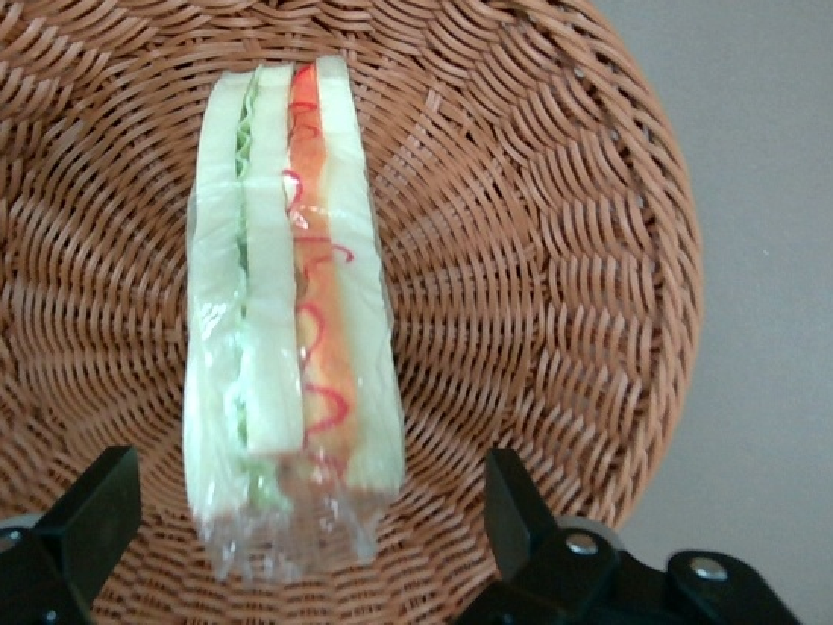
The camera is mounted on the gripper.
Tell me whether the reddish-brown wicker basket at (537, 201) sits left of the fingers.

Nope

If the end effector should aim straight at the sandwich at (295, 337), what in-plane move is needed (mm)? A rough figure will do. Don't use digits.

Three millimetres left, forty millimetres up

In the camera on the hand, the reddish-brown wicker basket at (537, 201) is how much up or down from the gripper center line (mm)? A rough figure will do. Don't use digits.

Sixty-seven millimetres up

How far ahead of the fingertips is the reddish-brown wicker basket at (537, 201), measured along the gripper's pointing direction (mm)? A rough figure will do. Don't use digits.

Seventy-six millimetres

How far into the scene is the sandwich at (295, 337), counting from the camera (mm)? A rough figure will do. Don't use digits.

One hundred thirty-eight millimetres

